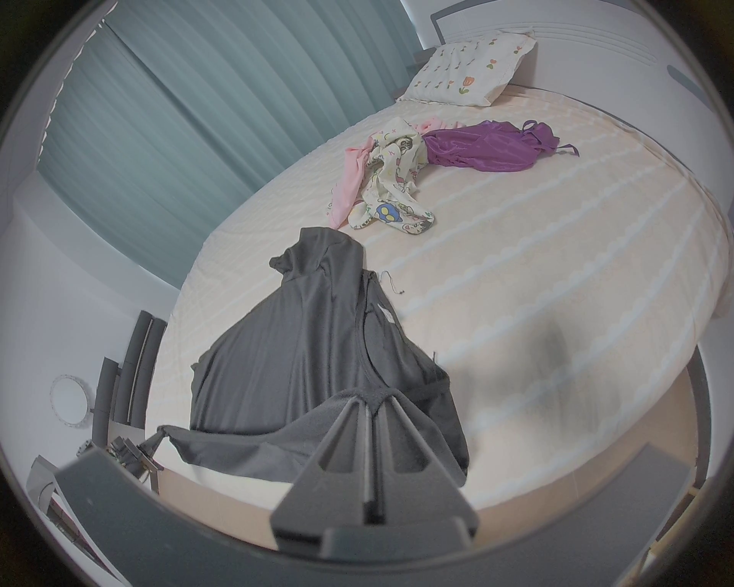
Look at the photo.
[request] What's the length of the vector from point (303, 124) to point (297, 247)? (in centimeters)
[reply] Around 133.7 cm
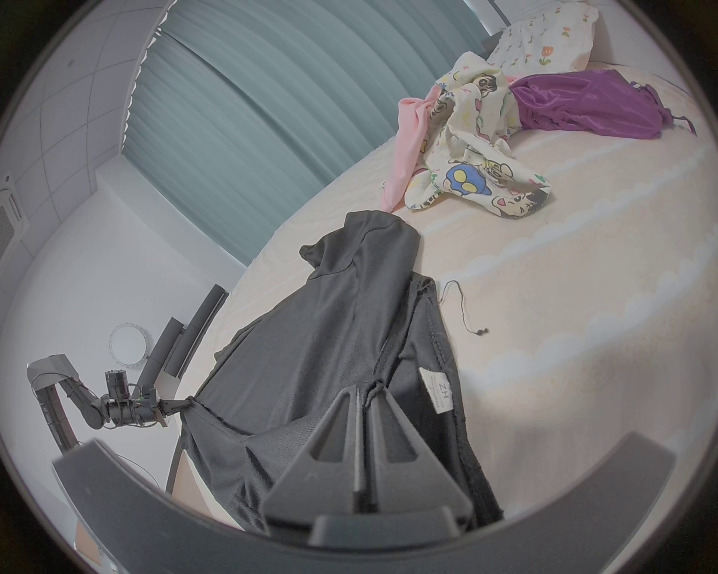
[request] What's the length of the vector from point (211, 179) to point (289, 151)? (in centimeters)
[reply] Around 91.9 cm
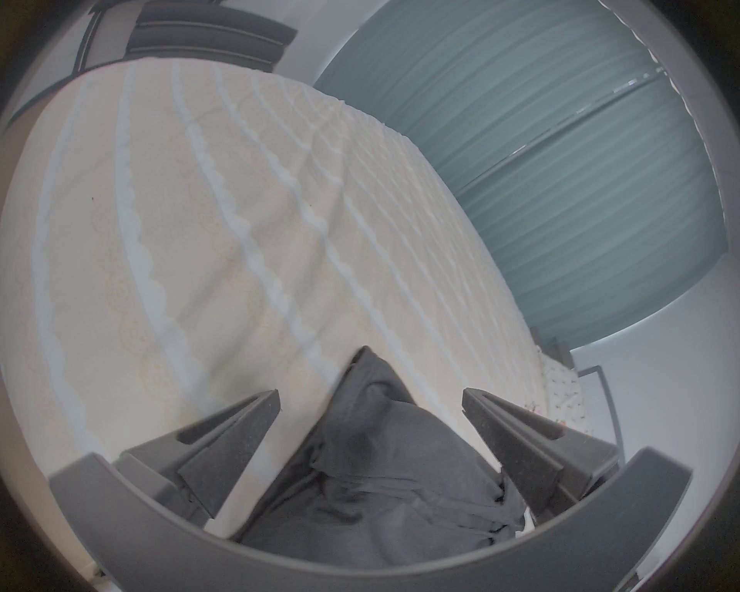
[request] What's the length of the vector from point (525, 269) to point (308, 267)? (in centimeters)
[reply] Around 169.9 cm
